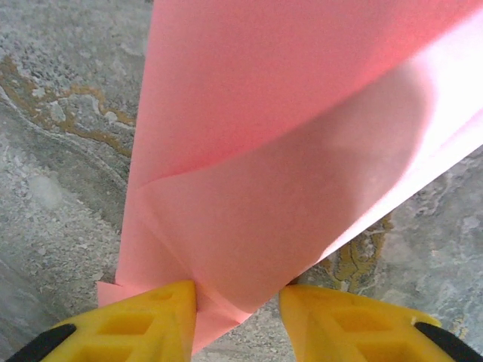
How far is the pink paper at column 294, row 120 from the end of the gripper fingers?
Answer: Estimated at 57 millimeters.
